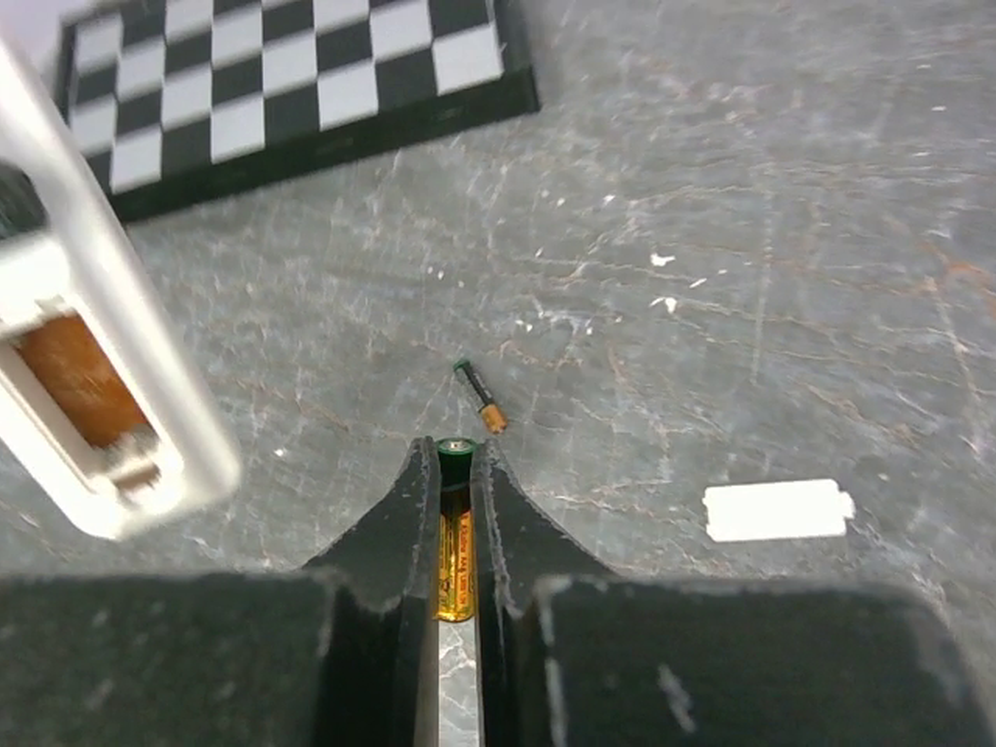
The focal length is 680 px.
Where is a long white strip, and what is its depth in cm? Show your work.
Position in the image: (797, 509)
Opposite edges: (709, 514), (853, 506)
Size in the image = sqrt((853 - 709)^2 + (514 - 506)^2) = 144 px
True size: about 5.9 cm
Depth = focal length * true size / size in the image = 680 * 5.9 / 144 = 27.9 cm
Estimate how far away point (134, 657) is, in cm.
3.2
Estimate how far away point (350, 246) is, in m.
0.398
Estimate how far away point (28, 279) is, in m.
0.144
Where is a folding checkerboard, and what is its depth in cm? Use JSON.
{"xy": [224, 94], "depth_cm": 40.8}
